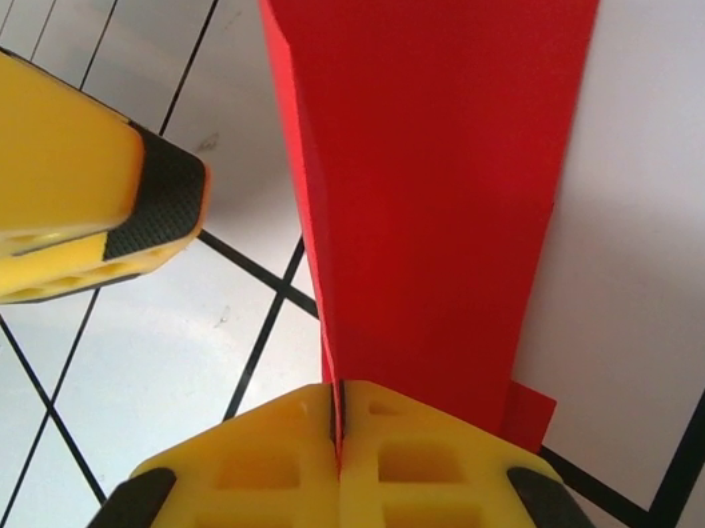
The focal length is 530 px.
### Along the gripper's pointing direction, would the paper at (435, 147) lie beyond a 30 mm advance?
A) Yes
B) No
A)

### Find the left/right offset of the paper at (435, 147) relative to the tips of the gripper.
A) left 23 mm
B) right 23 mm
B)

### How much up-down offset separates the paper at (435, 147) from the TCP's approach line in the tool frame?
A) up 32 mm
B) down 32 mm
A)

